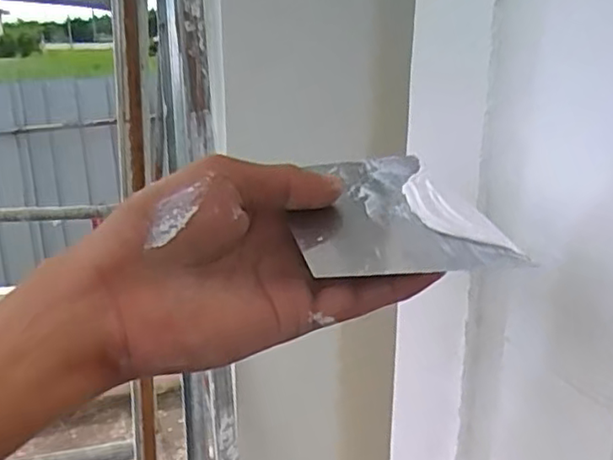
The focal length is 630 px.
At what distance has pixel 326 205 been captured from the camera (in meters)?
0.283

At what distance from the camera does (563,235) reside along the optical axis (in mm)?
298

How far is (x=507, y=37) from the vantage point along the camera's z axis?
0.334 m

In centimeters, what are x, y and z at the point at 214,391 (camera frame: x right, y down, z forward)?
(-15.2, 26.6, 103.7)

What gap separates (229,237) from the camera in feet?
0.821

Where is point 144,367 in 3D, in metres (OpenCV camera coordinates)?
(-0.057, 0.049, 0.222)

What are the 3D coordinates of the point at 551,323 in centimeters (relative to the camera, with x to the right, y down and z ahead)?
(12.3, 4.7, 31.4)

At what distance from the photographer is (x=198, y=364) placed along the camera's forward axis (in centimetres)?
23.3

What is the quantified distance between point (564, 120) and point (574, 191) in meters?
0.035

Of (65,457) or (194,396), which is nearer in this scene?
(194,396)

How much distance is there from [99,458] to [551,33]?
1.318 metres

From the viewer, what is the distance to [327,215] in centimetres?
28.7

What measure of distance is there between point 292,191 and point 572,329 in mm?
153

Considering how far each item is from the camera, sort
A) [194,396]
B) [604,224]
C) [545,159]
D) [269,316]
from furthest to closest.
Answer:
[194,396]
[545,159]
[604,224]
[269,316]

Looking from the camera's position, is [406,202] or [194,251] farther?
[406,202]

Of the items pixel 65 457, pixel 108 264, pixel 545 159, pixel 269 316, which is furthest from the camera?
pixel 65 457

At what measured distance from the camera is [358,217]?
0.936 feet

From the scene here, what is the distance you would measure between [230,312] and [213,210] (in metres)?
0.039

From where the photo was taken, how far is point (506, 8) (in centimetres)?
33.3

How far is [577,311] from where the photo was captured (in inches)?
11.76

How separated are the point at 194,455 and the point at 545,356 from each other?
877 millimetres

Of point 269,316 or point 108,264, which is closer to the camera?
point 108,264

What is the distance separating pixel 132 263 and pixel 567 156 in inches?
8.05
